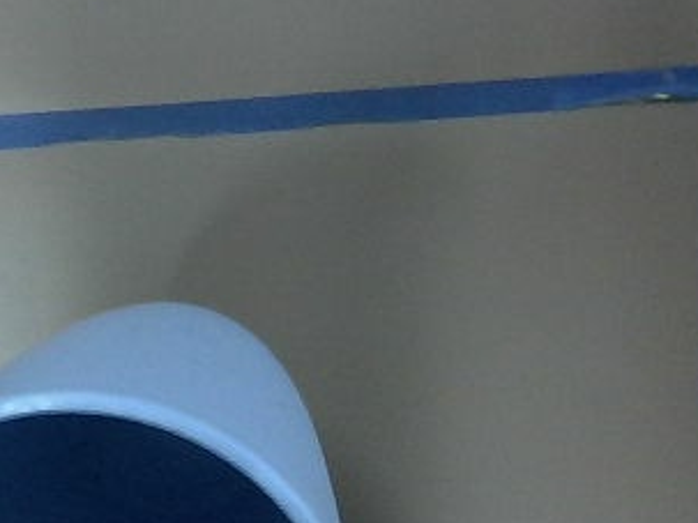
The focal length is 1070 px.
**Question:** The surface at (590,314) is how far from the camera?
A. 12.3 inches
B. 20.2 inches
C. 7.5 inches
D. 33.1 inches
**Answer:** A.

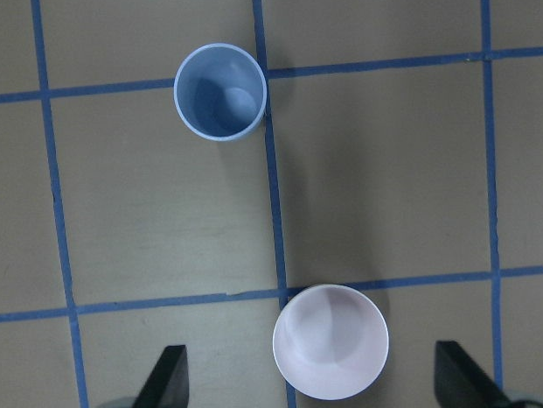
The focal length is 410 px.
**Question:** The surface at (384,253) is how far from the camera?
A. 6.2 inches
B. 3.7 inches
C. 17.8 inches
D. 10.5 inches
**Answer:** C.

